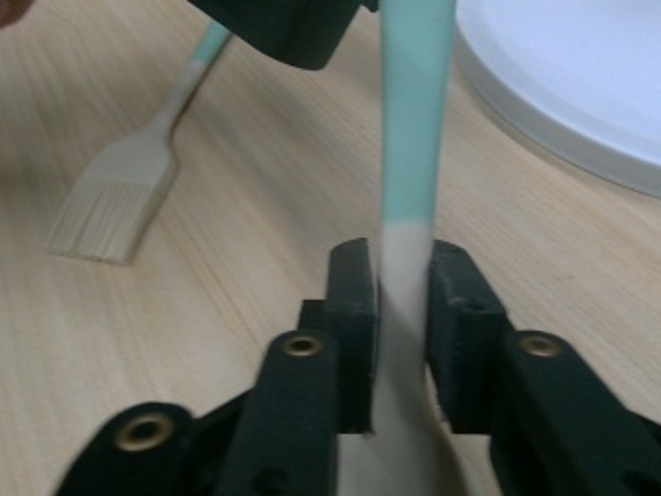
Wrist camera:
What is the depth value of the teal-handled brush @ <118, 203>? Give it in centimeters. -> It's 16.0 centimeters away.
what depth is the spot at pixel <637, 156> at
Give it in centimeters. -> Approximately 13.1 centimeters.
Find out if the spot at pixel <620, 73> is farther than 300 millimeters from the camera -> No.
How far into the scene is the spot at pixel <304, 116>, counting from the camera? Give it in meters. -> Somewhere near 0.176 meters.
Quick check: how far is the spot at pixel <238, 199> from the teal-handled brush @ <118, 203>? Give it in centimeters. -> About 4.2 centimeters.
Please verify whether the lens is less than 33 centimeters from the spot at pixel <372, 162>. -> Yes.
